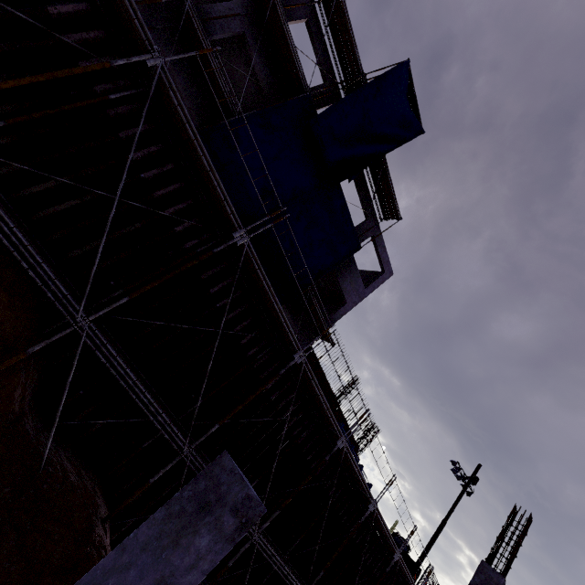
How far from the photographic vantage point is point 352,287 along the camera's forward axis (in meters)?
19.0

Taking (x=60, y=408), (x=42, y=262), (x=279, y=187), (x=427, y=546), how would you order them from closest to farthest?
(x=42, y=262), (x=60, y=408), (x=279, y=187), (x=427, y=546)

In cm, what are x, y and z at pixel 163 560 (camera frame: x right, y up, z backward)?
(-127, -263, -286)

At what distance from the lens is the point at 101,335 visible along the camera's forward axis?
21.2 ft

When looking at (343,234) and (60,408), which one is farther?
(343,234)

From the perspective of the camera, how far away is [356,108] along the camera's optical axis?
582 inches

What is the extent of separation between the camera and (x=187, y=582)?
304 centimetres

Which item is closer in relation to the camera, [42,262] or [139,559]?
[139,559]

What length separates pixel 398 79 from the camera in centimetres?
1620

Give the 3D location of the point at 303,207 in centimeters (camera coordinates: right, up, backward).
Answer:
(55, 412, -1411)

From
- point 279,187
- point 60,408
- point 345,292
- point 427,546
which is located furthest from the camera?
point 427,546

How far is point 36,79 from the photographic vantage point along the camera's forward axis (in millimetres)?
5016

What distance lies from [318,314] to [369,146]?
921 centimetres

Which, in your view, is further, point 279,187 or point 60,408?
point 279,187

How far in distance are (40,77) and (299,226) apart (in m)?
10.2

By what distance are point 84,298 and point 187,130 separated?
4.37 metres

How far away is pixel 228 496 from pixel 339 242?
13.7m

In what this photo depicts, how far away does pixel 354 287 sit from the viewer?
19047mm

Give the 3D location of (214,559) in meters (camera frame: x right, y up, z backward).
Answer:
(-0.85, -2.91, -3.18)

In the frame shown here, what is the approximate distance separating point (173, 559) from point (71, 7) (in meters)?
10.2

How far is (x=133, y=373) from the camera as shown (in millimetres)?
7074

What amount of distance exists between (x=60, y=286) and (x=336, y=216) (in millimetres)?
12420

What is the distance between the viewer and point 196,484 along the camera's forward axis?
347 centimetres
